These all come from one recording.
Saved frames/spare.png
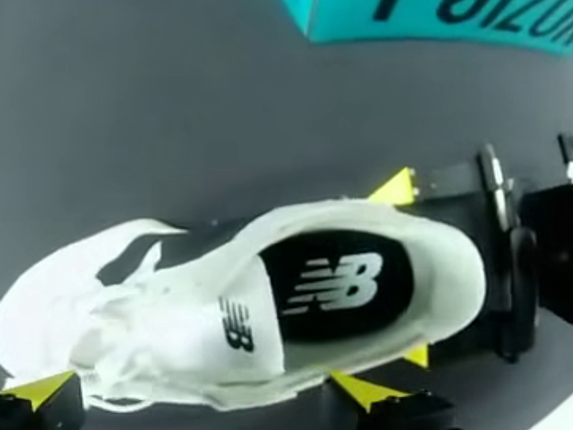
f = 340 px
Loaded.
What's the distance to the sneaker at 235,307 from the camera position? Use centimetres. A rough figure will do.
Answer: 13 cm
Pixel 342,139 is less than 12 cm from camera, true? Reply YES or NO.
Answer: NO
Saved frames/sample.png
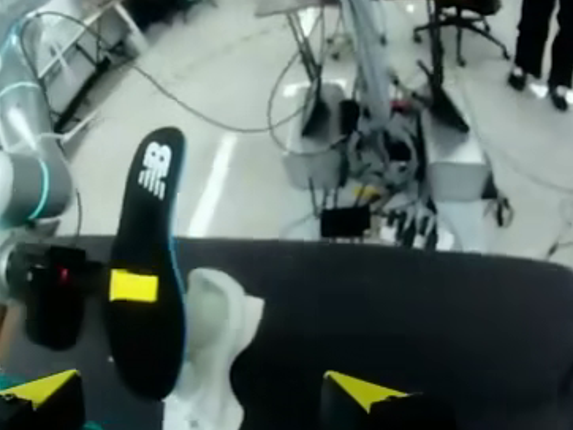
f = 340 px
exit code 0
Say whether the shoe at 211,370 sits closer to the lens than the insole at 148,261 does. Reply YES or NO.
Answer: NO
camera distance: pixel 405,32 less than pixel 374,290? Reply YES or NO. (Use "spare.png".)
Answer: NO
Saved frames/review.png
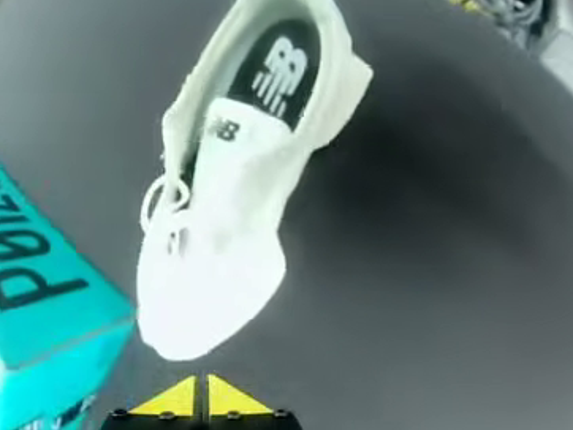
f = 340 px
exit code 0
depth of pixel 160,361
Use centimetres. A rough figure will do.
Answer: 29 cm
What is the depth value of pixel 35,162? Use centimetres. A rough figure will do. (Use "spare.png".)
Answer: 21 cm
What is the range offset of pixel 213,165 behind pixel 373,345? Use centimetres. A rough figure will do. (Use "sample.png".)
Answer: 143 cm
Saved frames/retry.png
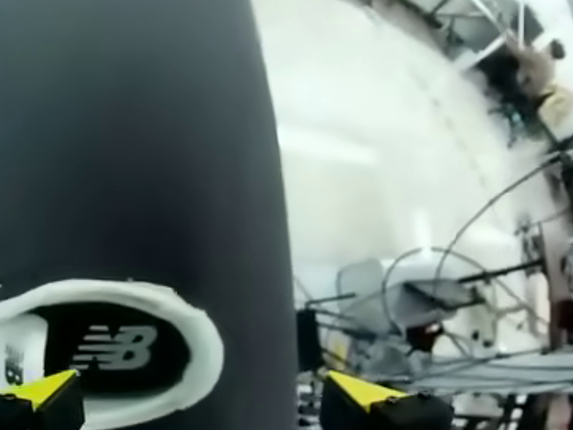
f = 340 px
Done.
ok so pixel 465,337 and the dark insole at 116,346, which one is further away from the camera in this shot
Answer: pixel 465,337
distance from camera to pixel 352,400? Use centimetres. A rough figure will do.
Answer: 8 cm
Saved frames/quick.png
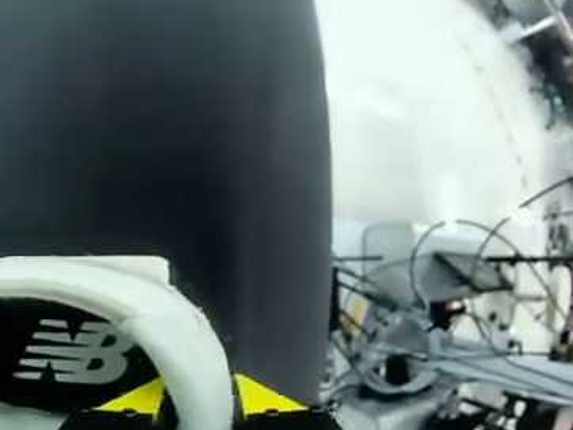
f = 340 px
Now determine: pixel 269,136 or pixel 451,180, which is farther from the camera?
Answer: pixel 451,180
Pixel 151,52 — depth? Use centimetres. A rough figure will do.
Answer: 19 cm
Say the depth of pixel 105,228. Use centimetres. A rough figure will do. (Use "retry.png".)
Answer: 23 cm
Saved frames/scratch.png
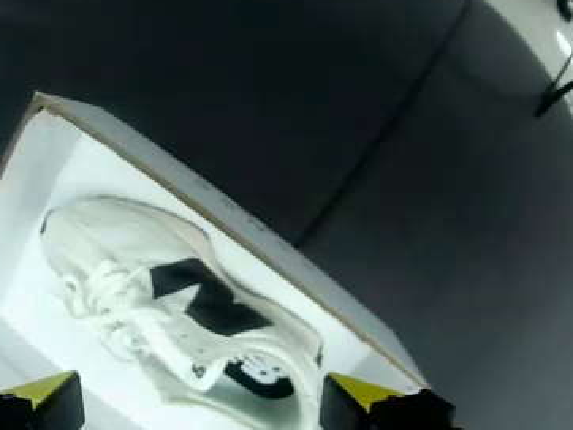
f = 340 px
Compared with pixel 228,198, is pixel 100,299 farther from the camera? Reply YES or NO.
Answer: NO
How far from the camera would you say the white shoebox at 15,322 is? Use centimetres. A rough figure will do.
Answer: 29 cm
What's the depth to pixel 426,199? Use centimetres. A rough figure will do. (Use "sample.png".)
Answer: 120 cm
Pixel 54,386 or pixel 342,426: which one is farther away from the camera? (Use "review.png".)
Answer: pixel 342,426
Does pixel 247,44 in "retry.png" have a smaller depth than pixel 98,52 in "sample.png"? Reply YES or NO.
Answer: YES
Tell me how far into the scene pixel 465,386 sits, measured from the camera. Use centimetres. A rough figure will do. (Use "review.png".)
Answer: 23 cm
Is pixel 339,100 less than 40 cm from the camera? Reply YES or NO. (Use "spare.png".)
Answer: YES
